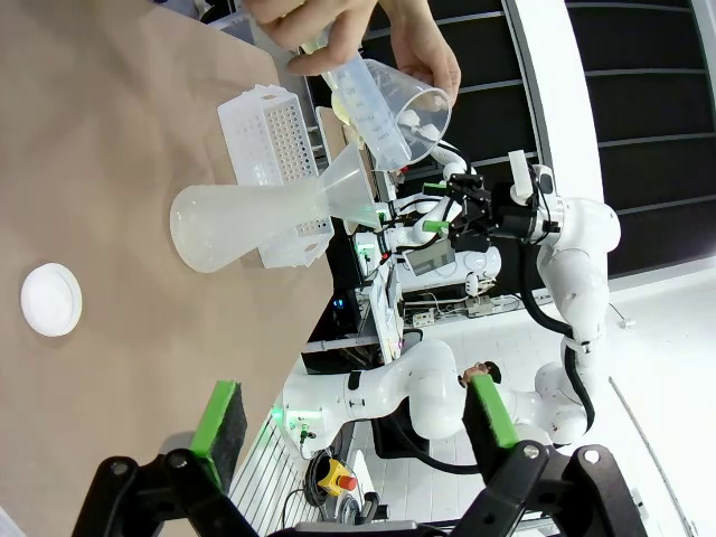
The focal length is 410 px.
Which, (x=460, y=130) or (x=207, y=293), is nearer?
(x=207, y=293)

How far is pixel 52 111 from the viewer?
0.250m

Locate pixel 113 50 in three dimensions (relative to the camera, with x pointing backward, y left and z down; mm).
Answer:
(-326, 257, -238)

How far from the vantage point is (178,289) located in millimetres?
409

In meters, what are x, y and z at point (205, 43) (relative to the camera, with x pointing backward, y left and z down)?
(-0.530, 0.236, -0.364)

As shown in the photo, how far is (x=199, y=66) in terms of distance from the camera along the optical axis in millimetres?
507

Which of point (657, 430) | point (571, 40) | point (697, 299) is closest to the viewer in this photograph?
point (657, 430)

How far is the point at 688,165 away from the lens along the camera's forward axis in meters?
3.600

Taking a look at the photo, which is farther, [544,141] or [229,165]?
[544,141]

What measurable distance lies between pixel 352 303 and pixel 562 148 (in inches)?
111.68

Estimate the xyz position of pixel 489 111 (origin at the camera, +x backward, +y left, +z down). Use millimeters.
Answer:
(-3961, -1434, -1771)

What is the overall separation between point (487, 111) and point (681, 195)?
8.977ft

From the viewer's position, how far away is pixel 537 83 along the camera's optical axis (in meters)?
3.579

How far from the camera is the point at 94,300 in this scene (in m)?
0.288

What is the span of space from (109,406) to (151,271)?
5.70 inches

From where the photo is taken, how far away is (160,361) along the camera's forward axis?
0.357 metres

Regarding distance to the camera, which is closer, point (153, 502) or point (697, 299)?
point (153, 502)

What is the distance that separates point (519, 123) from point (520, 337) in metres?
2.331

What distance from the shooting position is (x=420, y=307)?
5003 mm

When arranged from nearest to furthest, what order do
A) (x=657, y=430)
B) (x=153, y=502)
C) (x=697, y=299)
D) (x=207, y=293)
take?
(x=153, y=502), (x=207, y=293), (x=657, y=430), (x=697, y=299)

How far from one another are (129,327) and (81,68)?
25.1 centimetres

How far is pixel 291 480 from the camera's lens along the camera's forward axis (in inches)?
33.12

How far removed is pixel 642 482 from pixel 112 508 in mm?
3243
